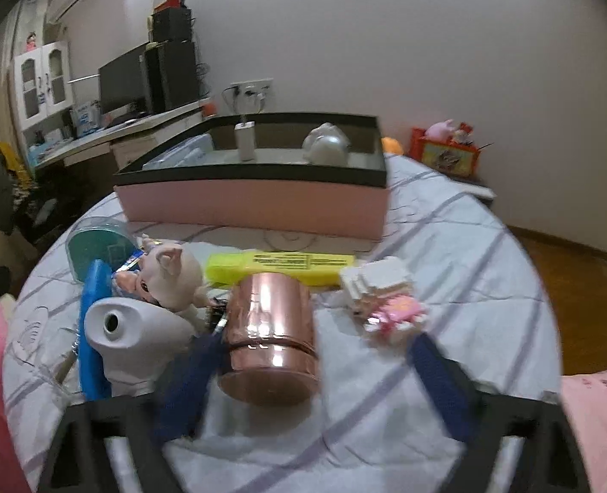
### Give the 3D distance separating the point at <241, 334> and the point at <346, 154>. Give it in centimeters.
24 cm

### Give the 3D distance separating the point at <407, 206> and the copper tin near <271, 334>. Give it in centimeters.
19 cm

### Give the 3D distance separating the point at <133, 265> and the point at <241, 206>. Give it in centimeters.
10 cm

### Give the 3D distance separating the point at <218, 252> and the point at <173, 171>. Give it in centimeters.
8 cm

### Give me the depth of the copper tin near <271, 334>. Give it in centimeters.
10 cm

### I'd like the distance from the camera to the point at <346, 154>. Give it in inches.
11 in

